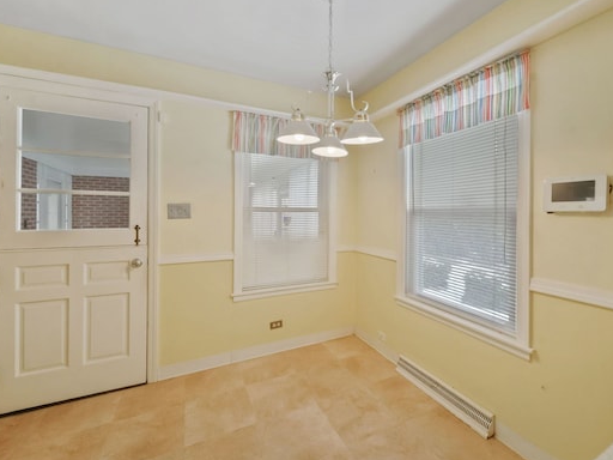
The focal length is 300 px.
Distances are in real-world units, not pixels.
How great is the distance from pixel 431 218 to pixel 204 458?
7.38 feet

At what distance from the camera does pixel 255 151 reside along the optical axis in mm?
2840

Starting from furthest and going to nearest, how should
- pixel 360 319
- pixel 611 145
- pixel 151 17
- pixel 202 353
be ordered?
pixel 360 319, pixel 202 353, pixel 151 17, pixel 611 145

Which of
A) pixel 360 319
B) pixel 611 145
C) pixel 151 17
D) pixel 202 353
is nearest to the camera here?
pixel 611 145

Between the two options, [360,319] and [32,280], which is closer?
[32,280]

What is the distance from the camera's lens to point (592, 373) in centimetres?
140

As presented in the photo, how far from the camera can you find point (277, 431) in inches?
78.5

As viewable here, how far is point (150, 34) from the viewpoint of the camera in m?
2.25

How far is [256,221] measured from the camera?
9.71 feet

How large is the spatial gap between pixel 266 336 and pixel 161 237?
4.43ft

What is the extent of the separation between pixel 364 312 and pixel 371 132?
2240 mm

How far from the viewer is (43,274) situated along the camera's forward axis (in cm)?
234

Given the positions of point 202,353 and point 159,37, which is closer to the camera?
point 159,37

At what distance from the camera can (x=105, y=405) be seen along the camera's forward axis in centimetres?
235

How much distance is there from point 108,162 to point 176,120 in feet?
2.04

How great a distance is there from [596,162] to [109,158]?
10.4 ft

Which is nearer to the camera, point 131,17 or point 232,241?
point 131,17

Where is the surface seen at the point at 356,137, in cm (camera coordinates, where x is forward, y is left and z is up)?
(155, -27, 50)

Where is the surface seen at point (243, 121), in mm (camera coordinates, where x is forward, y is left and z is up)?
(2762, 562, 1002)

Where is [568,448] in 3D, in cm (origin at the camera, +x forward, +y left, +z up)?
(148, -138, -114)

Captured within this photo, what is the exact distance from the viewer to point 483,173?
1956 millimetres

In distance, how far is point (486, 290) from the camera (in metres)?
1.97

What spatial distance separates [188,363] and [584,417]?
2.78 meters
